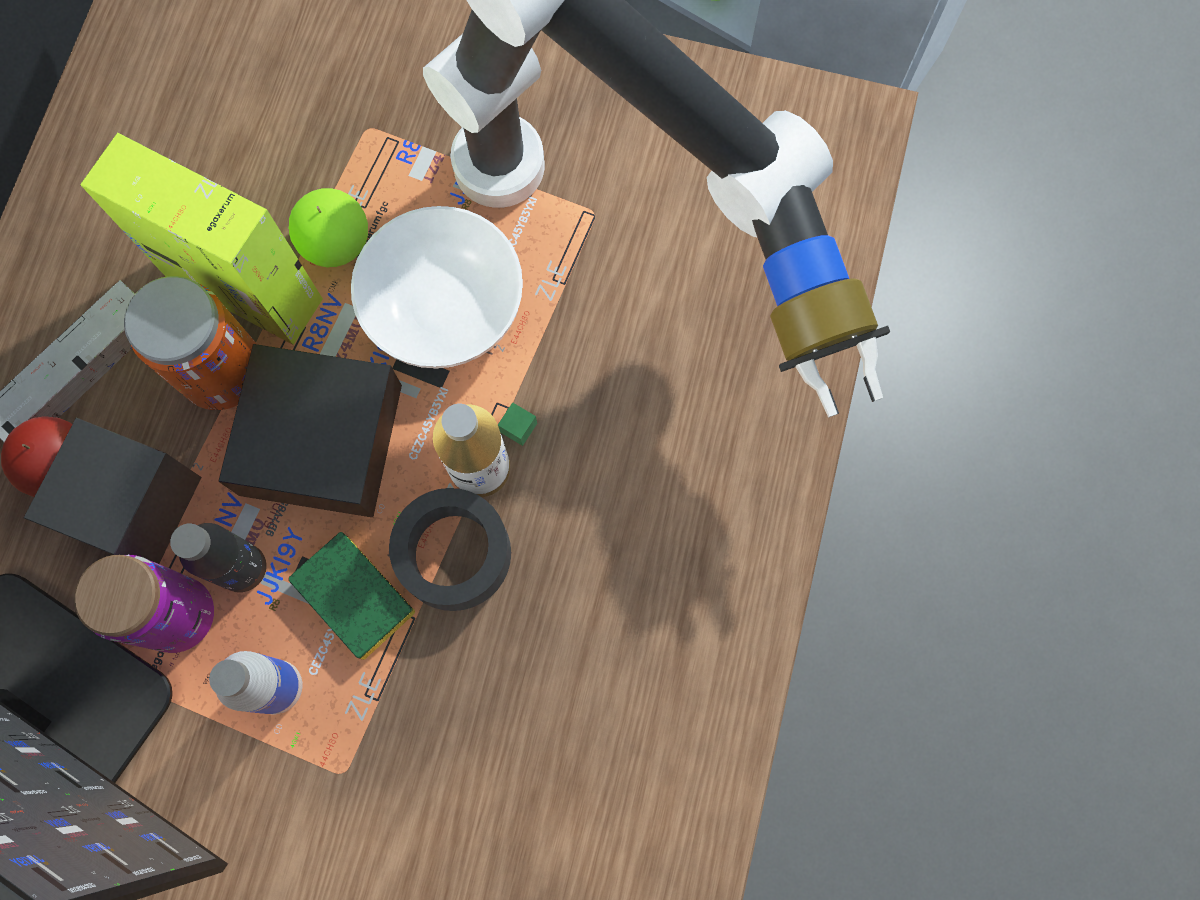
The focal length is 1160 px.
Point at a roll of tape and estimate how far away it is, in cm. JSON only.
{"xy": [431, 513], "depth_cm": 111.0}
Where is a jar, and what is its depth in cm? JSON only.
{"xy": [143, 604], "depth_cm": 97.5}
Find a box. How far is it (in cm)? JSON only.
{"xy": [311, 430], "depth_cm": 110.1}
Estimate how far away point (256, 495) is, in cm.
113.1
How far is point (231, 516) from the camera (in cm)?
114.8
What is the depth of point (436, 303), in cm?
119.9
